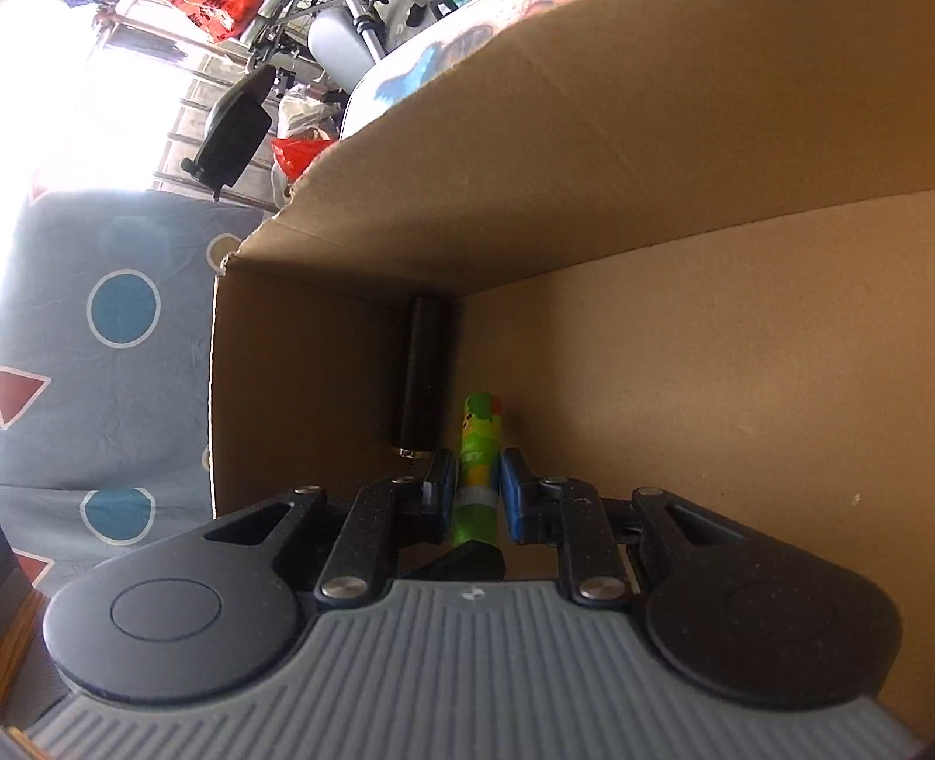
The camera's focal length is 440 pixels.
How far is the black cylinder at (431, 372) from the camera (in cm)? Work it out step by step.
Actual span ≈ 2.4 cm
Edge pixels: (406, 370), (451, 375)
Apparent span = sqrt((451 - 406)^2 + (375 - 370)^2) = 45 px
Depth = focal length * actual span / apparent span = 440 * 2.4 / 45 = 23.5 cm
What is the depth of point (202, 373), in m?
1.075
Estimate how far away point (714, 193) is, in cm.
12.4
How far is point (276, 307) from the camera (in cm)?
18.3
